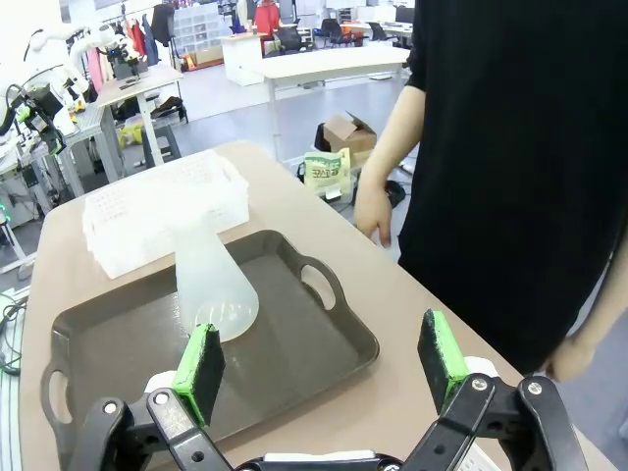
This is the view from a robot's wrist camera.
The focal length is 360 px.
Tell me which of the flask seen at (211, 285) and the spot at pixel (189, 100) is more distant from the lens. The spot at pixel (189, 100)
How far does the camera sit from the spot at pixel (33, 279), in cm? 54.0cm
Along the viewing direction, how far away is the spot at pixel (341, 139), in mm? 2172mm
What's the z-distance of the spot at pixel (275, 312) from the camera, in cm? 45.7cm
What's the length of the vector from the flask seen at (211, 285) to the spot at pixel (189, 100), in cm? 499.4cm
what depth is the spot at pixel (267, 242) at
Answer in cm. 54.9cm
